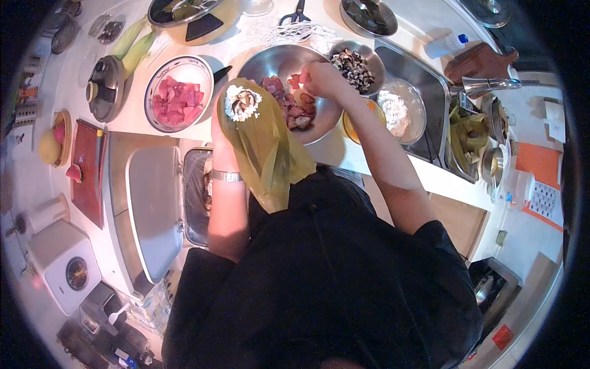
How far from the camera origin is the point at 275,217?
31.3 centimetres

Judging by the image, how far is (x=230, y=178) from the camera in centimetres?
29.6

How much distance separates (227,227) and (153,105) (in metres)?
0.369

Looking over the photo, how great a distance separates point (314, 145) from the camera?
0.522 metres

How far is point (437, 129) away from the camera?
57.2 cm

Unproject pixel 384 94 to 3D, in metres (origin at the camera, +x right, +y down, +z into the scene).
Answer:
(0.427, -0.405, 0.695)

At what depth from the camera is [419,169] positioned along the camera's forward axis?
1.844ft

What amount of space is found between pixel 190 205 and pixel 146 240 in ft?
0.738

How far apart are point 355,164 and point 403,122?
451 mm

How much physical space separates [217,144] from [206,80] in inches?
9.43

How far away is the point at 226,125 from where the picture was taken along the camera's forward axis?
0.888ft

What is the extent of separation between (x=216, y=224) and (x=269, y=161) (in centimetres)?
16.3

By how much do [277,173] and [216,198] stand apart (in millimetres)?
132

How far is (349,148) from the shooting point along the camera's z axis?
0.503 metres

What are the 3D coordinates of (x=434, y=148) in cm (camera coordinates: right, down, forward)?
(57.8, -14.6, 57.5)

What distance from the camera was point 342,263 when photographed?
11.59 inches

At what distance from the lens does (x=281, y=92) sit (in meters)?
0.444

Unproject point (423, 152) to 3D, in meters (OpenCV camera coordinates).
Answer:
(0.532, -0.129, 0.596)
